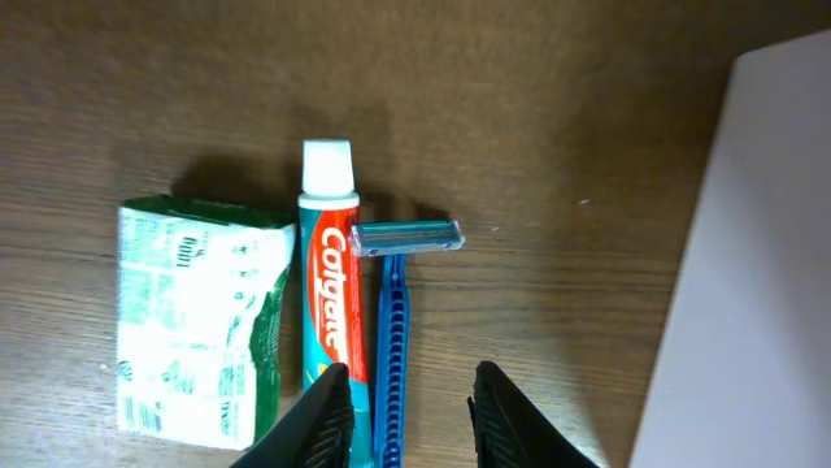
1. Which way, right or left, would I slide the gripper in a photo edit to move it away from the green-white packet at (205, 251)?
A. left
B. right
B
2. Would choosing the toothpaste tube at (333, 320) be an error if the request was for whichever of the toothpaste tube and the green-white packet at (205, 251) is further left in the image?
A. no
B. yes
B
